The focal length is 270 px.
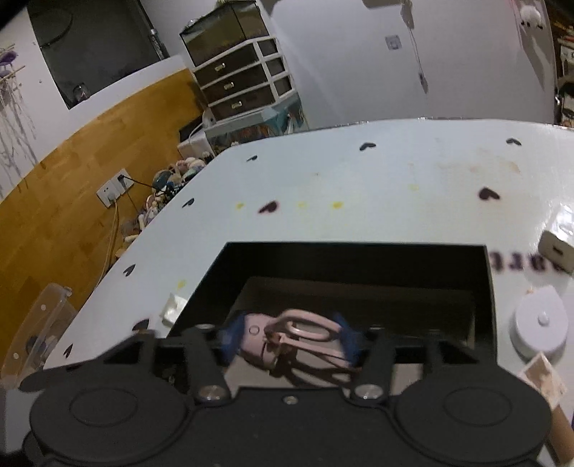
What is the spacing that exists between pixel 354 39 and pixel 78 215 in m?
1.285

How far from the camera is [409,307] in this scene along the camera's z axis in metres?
0.183

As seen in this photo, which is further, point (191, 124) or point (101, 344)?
point (191, 124)

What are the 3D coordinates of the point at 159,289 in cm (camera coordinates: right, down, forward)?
(-18.4, 5.6, 33.2)

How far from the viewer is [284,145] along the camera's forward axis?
0.540 metres

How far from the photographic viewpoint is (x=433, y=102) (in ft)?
2.718

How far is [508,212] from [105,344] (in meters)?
0.523

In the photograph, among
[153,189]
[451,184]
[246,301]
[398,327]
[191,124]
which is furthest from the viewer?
[191,124]

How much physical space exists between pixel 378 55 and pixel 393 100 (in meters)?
0.199

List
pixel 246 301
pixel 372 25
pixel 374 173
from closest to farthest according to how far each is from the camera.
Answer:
1. pixel 246 301
2. pixel 374 173
3. pixel 372 25

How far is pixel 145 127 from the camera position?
1.005 meters

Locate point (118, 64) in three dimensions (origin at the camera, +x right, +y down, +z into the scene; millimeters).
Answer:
(-853, -901, 857)

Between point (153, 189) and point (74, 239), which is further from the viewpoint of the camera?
point (153, 189)

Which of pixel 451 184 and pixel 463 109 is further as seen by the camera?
pixel 463 109

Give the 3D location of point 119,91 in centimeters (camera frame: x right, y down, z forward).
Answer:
(-78.4, -71.0, 85.8)

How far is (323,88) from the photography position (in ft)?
3.308

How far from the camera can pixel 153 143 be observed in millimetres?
1055

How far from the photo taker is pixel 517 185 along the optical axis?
23.3cm

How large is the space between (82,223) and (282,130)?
0.896m

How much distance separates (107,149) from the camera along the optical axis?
865 mm

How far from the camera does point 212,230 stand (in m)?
0.389

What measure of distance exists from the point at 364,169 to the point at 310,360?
0.281 meters

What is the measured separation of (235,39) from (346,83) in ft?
1.612
